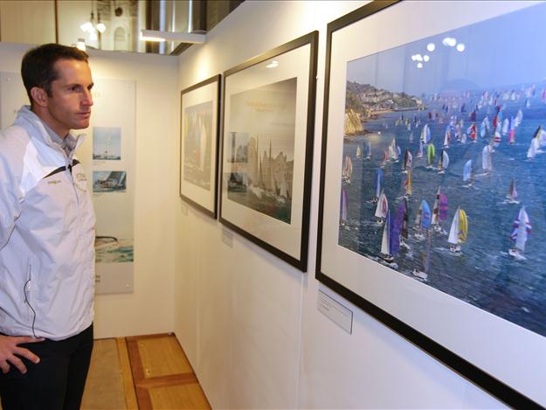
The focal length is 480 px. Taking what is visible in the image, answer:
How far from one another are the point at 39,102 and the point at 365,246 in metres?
1.26

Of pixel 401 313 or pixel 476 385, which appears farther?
pixel 401 313

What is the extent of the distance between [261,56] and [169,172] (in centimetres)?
220

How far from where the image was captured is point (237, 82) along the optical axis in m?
2.52

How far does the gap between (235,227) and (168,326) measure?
2.22 m

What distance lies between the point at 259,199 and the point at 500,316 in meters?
1.39

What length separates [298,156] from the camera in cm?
184

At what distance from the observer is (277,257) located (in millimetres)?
2085

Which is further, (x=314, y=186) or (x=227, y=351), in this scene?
(x=227, y=351)

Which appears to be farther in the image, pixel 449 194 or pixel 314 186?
pixel 314 186

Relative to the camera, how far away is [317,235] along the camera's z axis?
5.56 feet

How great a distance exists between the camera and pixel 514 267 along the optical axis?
0.90 metres

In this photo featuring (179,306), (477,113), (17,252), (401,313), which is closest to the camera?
(477,113)

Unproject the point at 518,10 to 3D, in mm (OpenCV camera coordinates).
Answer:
(439, -347, 885)

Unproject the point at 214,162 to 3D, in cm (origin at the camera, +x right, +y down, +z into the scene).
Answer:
(-36, -26, 292)

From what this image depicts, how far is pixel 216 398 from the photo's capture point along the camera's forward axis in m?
3.00

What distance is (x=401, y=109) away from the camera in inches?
48.1

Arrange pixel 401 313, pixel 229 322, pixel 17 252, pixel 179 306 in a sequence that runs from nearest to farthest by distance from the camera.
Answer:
pixel 401 313 < pixel 17 252 < pixel 229 322 < pixel 179 306

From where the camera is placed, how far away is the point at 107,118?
392cm

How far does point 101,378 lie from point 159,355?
547mm

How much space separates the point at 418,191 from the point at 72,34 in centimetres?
631

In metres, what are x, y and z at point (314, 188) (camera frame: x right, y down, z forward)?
(0.15, -0.06, 1.74)

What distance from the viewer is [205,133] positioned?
124 inches
